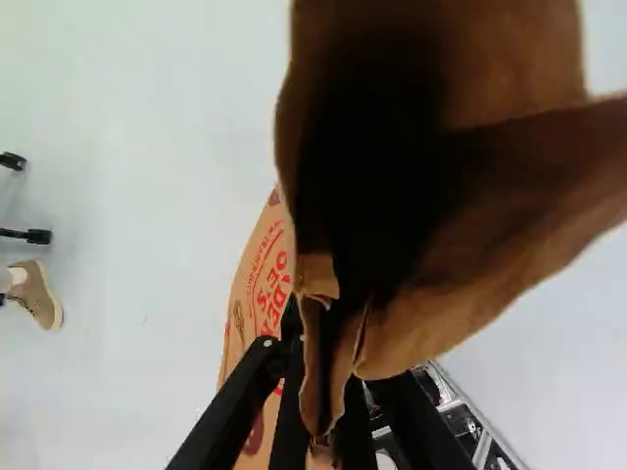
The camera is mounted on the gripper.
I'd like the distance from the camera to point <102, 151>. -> 89.1 centimetres
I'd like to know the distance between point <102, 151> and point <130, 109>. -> 19.6 centimetres
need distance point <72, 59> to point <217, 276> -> 110.1 centimetres
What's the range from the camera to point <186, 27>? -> 87.9 centimetres
